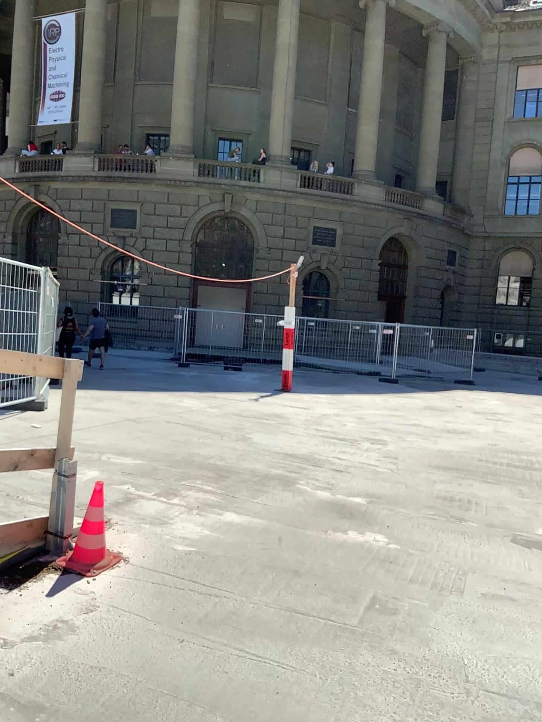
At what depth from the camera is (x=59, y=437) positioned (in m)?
3.55

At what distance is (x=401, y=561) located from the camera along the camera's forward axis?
11.9 ft

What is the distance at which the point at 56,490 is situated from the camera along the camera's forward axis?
3553 millimetres

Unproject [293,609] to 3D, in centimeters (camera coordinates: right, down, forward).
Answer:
(11, 126, 304)

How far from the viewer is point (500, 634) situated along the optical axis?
2.92m

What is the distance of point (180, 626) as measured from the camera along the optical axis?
2846 millimetres

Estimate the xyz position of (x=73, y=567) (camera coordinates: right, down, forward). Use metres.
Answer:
(-1.09, 1.14, 3.32)

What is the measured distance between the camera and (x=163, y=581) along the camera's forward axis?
3.28 metres

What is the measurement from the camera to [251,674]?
252 centimetres

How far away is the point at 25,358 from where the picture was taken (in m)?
3.35

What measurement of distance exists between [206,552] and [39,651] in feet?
3.99

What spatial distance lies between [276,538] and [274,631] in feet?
3.47

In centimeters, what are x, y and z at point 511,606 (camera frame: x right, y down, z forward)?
(127, 132, 321)

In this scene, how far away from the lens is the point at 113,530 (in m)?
3.88

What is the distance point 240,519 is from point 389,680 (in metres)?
1.79
